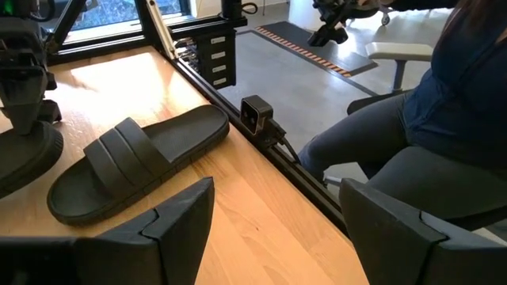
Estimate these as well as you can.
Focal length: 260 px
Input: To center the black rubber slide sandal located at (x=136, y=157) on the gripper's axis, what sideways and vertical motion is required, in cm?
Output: 14.5 cm left, then 5.6 cm down
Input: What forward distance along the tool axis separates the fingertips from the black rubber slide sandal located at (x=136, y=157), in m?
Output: 0.168 m
